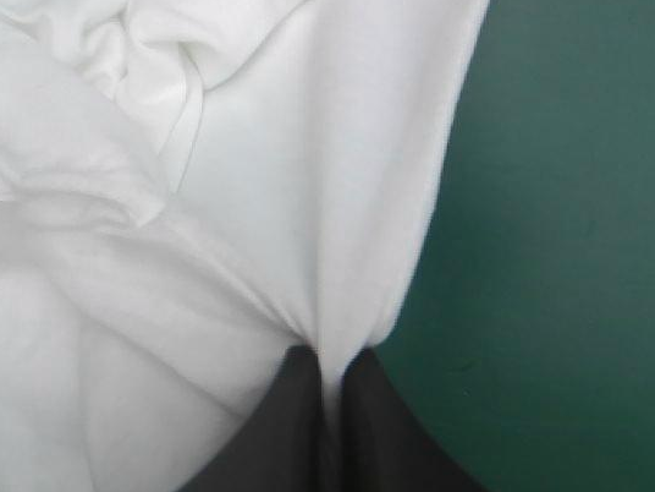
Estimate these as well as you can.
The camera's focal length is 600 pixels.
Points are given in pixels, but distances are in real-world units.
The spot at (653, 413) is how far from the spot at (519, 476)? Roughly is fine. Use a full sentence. The straight-line distance between the spot at (519, 476) and the spot at (653, 413) is 2 inches.
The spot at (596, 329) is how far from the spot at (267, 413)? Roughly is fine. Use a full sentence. The straight-line distance between the spot at (267, 413) and the spot at (596, 329) is 7 inches.
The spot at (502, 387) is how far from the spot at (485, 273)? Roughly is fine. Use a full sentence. The straight-line distance between the spot at (485, 273) and the spot at (502, 387) is 2 inches.
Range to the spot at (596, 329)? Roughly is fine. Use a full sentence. The spot at (596, 329) is at a depth of 9 inches.
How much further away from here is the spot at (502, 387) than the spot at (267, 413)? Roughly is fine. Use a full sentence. Depth-wise, the spot at (502, 387) exceeds the spot at (267, 413) by 6 inches.
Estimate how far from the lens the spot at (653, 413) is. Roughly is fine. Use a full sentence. The spot at (653, 413) is at a depth of 9 inches.
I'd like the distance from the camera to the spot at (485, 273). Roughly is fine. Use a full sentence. In camera coordinates, the spot at (485, 273) has a depth of 9 inches.
